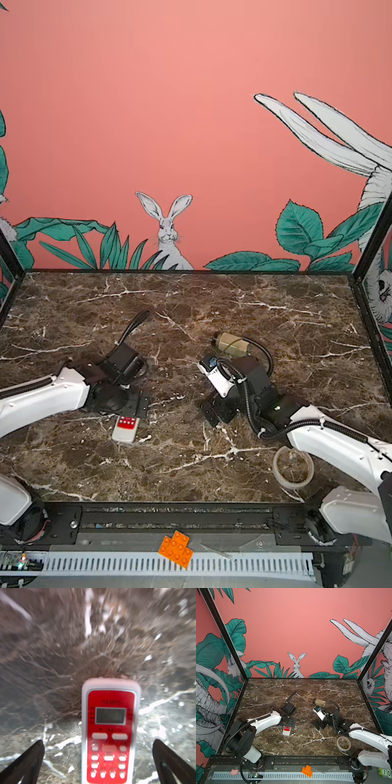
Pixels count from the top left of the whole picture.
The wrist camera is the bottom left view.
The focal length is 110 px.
**Question:** How much does the wrist need to advance for the fingertips to be even with the remote control seen at (110,732)? In centimeters, please.
**Answer:** The fingertips would draw level with the remote control seen at (110,732) after a forward move of 1.3 cm.

**Question:** Side offset from my fingertips to the remote control seen at (110,732)? In centimeters, please.
**Answer:** The left-right offset of the remote control seen at (110,732) with respect to the end effector is 1.3 cm right.

